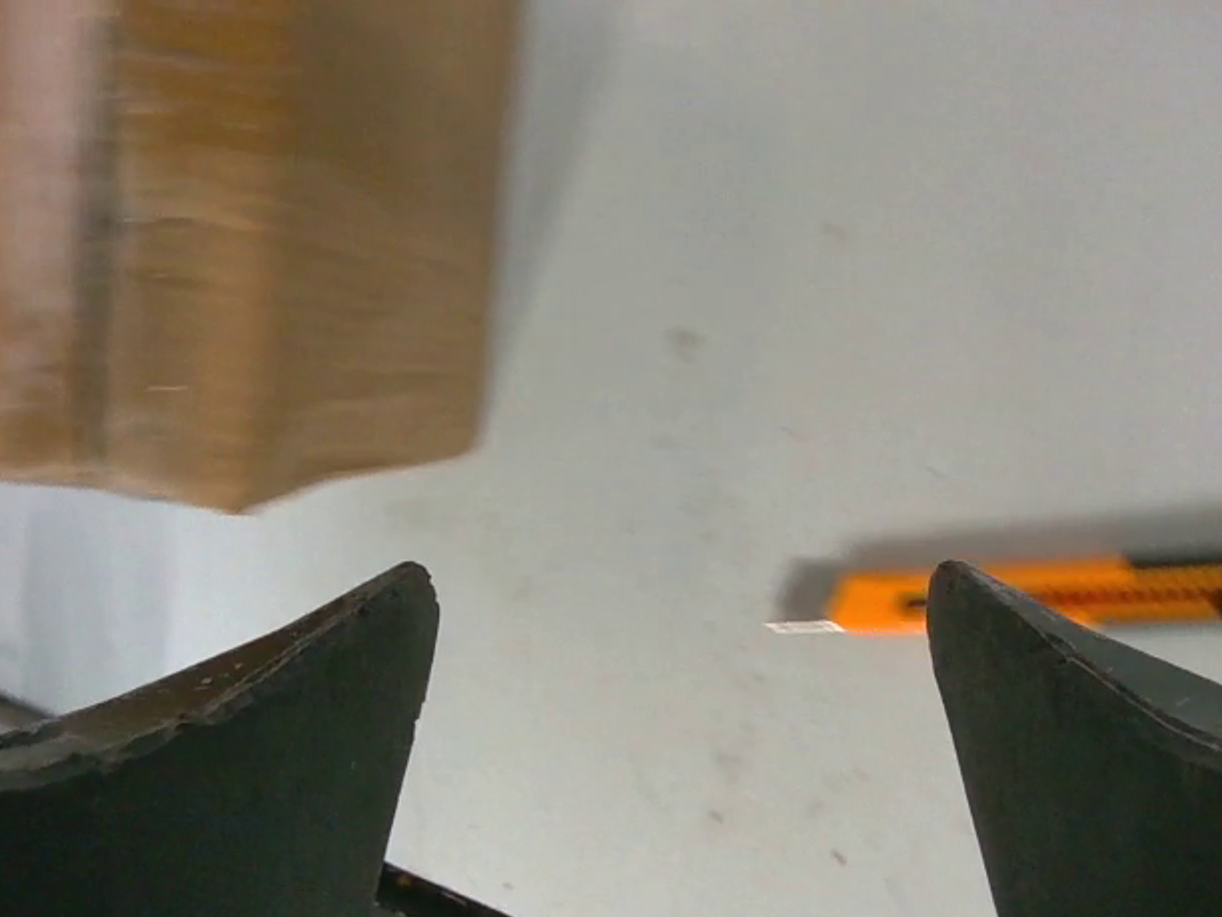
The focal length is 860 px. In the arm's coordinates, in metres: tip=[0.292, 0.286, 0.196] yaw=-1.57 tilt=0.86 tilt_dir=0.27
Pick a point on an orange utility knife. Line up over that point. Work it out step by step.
Orange utility knife: at (1189, 588)
Where the gripper would land: (831, 493)
Offset right in the picture ≈ 0.122 m
Offset up in the picture ≈ -0.030 m
Picture right, in the arm's axes = (cos(yaw), sin(yaw)) = (cos(-1.57), sin(-1.57)) = (0.001, -1.000)
Picture up, in the arm's axes = (-sin(yaw), cos(yaw)) = (1.000, 0.001)
Move = offset right · picture right + offset up · picture up = 0.122 · (0.001, -1.000) + (-0.030) · (1.000, 0.001) = (-0.030, -0.122) m
Target = tip + move = (0.292, 0.286) + (-0.030, -0.122) = (0.262, 0.164) m
Length of the move = √((-0.030)² + (-0.122)²) = 0.126 m
Lined up to begin with (within 0.02 m)? 0.126 ≥ 0.02, so no
